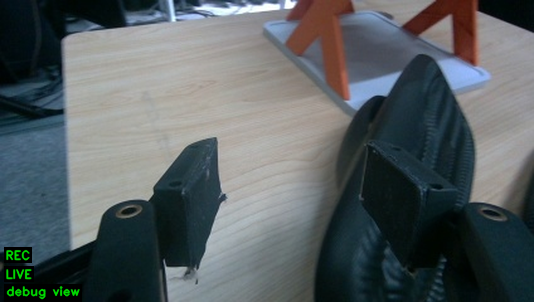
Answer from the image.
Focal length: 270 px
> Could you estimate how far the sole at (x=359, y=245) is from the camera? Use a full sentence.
The sole at (x=359, y=245) is at a depth of 5.6 inches.
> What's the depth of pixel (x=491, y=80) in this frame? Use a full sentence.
Measured from the camera, pixel (x=491, y=80) is 15.4 inches away.
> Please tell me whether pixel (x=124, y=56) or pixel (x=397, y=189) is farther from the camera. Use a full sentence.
Of pixel (x=124, y=56) and pixel (x=397, y=189), the camera is farther from pixel (x=124, y=56).
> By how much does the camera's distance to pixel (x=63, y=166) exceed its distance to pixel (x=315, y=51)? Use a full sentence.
The range offset of pixel (x=63, y=166) beyond pixel (x=315, y=51) is 23.1 inches.
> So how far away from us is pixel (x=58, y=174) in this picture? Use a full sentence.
From where the picture was taken, pixel (x=58, y=174) is about 37.4 inches away.
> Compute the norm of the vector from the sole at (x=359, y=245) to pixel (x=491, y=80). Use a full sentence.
Measured in 3D, the distance from the sole at (x=359, y=245) to pixel (x=491, y=80) is 15.8 inches.
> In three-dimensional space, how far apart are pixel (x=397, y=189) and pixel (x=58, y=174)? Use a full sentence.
The distance separating pixel (x=397, y=189) and pixel (x=58, y=174) is roughly 45.8 inches.
